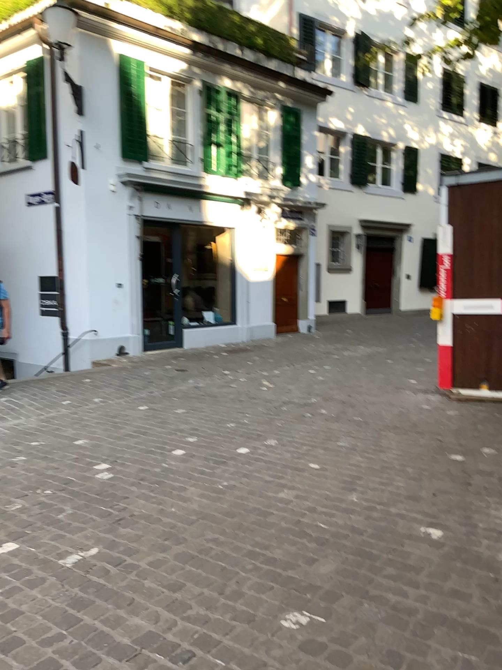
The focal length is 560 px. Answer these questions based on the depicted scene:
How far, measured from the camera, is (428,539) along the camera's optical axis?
9.15ft

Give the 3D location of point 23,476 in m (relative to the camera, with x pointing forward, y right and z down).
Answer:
(3.93, -1.60, 1.05)

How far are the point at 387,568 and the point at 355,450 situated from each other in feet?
5.78

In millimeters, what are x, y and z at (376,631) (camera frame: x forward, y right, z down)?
(2086, 474, 1134)

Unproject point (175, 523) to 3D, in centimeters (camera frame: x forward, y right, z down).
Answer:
(306, -41, 107)

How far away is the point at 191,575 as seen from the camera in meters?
2.49

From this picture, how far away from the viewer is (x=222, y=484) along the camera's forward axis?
365 cm

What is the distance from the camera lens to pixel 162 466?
407cm

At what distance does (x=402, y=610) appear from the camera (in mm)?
2207

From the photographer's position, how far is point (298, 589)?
93.3 inches

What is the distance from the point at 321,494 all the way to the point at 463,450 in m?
1.44

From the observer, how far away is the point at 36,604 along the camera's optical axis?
2.29 meters

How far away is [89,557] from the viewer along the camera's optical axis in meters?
2.68

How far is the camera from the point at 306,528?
2.95 m

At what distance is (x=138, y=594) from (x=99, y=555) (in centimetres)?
44
